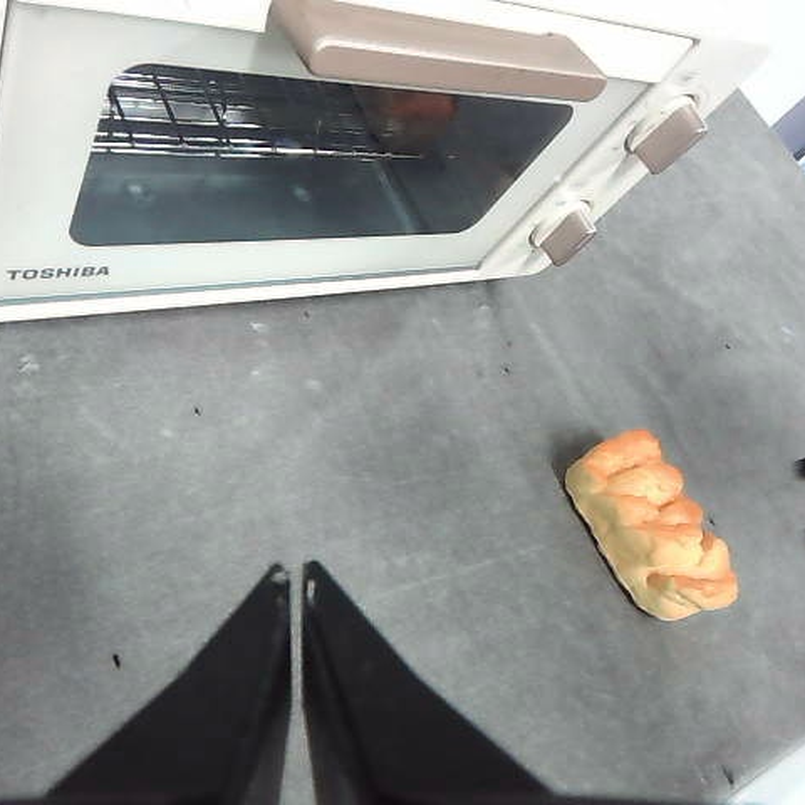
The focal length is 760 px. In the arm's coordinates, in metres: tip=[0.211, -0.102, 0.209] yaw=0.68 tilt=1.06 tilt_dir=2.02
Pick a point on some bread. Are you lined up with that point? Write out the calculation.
Bread: at (649, 524)
Where the gripper would land if lowered straight down: (99, 780)
Error right in the image ≈ 0.268 m
Error up in the image ≈ 0.139 m
Image right, in the arm's axes = (cos(yaw), sin(yaw)) = (cos(0.68), sin(0.68)) = (0.778, 0.629)
Image up, in the arm's axes = (-sin(yaw), cos(yaw)) = (-0.629, 0.778)
Move = error right * image right + error up * image up = 0.268 * (0.778, 0.629) + 0.139 * (-0.629, 0.778) = (0.121, 0.277) m
New position = tip + move = (0.211, -0.102) + (0.121, 0.277) = (0.332, 0.175) m
Distance to move = sqrt(0.121^2 + 0.277^2) = 0.302 m
Lined up (within 0.02 m)? 0.302 >= 0.02, so no
